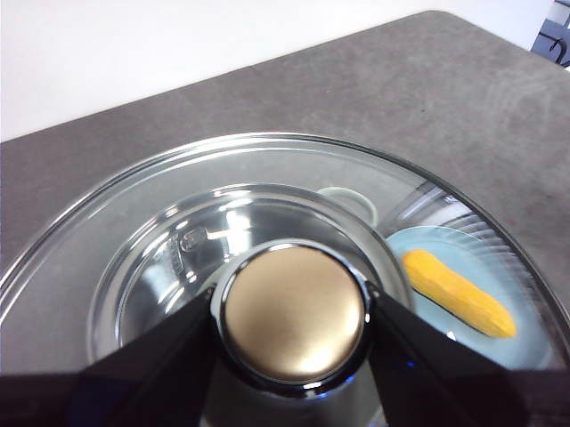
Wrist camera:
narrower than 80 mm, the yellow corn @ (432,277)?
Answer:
Yes.
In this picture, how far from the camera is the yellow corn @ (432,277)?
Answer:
45.3 cm.
